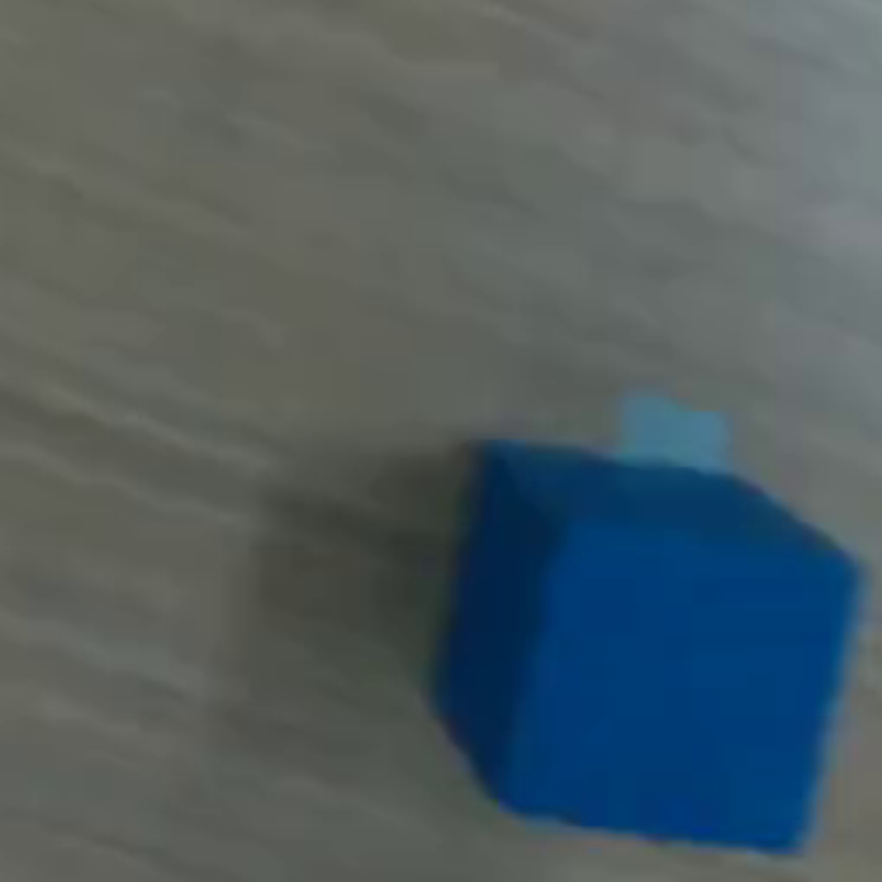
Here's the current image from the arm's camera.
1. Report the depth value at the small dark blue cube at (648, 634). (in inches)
7
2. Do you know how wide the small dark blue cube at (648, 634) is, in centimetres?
3
